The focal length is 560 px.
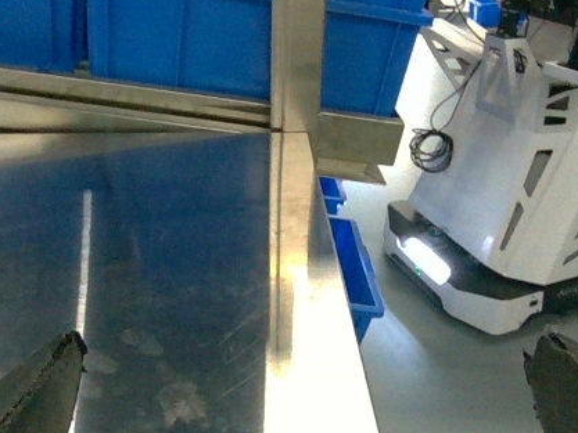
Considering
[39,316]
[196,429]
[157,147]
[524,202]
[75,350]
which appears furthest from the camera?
[524,202]

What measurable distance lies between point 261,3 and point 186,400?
566 millimetres

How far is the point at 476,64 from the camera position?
1.254 meters

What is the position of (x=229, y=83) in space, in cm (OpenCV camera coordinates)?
(-8.8, -19.2, 80.0)

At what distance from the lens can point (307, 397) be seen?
353 mm

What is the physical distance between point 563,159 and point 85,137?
1209mm

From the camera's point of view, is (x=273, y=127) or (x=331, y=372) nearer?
(x=331, y=372)

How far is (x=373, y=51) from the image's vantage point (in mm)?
791

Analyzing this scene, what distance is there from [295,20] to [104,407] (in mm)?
512

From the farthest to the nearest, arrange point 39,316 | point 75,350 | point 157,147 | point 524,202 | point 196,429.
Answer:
point 524,202, point 157,147, point 39,316, point 196,429, point 75,350

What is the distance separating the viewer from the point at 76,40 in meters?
0.825

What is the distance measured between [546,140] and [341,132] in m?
0.819

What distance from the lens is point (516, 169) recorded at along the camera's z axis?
142.5 cm

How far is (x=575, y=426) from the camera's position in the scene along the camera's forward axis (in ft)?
0.290

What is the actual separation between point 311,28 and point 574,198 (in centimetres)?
107.1

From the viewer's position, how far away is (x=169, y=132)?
29.30 inches

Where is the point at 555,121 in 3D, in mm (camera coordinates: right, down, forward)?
(659, -237, 1422)

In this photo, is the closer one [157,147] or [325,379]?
[325,379]

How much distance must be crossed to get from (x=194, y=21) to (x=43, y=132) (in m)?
0.257

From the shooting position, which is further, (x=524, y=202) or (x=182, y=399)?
(x=524, y=202)

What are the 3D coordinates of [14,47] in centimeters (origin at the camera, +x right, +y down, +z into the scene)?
(-41.5, -25.6, 80.9)

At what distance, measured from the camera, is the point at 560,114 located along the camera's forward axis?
1390 mm

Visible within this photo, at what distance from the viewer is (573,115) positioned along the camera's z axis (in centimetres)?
140.0
